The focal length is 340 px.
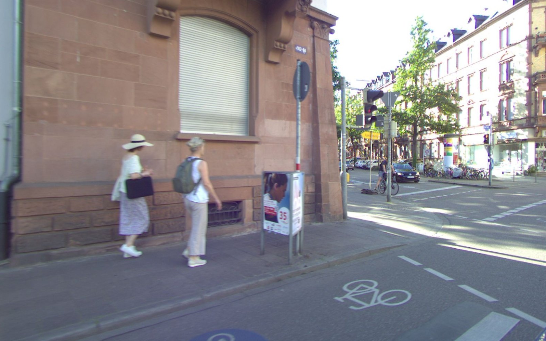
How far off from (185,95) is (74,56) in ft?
6.07

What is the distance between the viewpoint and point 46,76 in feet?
15.8

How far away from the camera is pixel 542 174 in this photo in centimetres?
3029

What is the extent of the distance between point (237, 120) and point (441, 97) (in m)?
35.7

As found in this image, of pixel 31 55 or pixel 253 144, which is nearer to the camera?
pixel 31 55

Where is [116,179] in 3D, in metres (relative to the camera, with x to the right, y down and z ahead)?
(-2.32, 0.13, 5.15)

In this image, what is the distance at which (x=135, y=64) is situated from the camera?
5.54 metres

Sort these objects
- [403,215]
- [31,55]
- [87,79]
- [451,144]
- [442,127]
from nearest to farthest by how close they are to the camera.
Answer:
[31,55]
[87,79]
[403,215]
[451,144]
[442,127]

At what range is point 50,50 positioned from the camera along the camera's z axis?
4.81 metres

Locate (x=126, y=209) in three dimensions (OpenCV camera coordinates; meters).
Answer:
(-2.13, 0.54, 5.05)

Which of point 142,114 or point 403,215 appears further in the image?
point 403,215

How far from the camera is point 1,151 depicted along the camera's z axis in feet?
16.3

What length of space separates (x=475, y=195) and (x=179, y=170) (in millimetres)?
13985

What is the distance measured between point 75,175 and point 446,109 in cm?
4136

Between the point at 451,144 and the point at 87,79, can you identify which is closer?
the point at 87,79

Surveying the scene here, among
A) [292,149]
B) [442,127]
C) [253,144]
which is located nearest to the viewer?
[253,144]

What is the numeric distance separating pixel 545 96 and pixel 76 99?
3769cm

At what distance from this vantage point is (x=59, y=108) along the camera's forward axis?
491cm

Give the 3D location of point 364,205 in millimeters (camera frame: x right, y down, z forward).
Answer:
(2939, 1075, 10888)

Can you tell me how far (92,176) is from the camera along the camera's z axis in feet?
17.1

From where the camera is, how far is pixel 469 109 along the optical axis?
40706mm

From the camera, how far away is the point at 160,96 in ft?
19.0

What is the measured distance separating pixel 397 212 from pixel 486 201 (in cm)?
475
